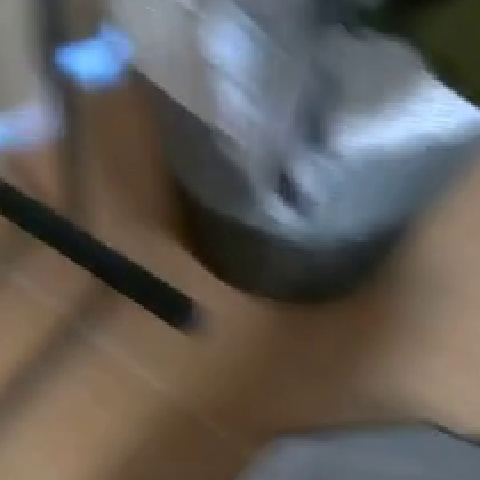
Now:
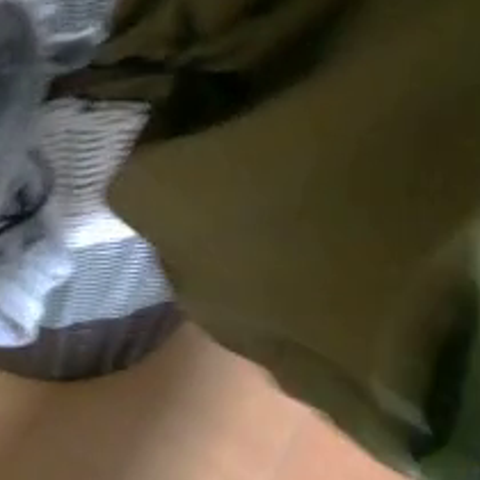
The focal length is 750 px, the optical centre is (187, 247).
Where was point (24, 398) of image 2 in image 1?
[276, 321]
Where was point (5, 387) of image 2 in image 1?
[261, 312]
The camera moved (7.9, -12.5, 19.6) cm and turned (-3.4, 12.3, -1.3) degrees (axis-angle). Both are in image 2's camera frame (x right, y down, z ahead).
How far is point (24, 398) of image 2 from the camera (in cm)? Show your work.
Match in image 1: (276, 321)
Lens distortion: small
Without the rotation = (276, 321) rotated by (3.4, -12.3, 1.3) degrees = (113, 276)
Disparity in y = 276 − 398 = -122 px
Pixels from centre = 276 − 247 = 29 px
Depth = (focal length × move down − pixels from centre × move ahead) ÷ disparity = (750 × (-12.5) − 29 × 19.6) ÷ (-122) = (-9375 − 568.4) ÷ (-122) = -9943.4 ÷ (-122) = 81.5 cm
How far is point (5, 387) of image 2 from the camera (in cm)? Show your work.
Match in image 1: (261, 312)
Lens distortion: small
Without the rotation = (261, 312) rotated by (3.4, -12.3, 1.3) degrees = (98, 267)
Disparity in y = 267 − 387 = -120 px
Pixels from centre = 267 − 247 = 20 px
Depth = (focal length × move down − pixels from centre × move ahead) ÷ disparity = (750 × (-12.5) − 20 × 19.6) ÷ (-120) = (-9375 − 392) ÷ (-120) = -9767 ÷ (-120) = 81.4 cm
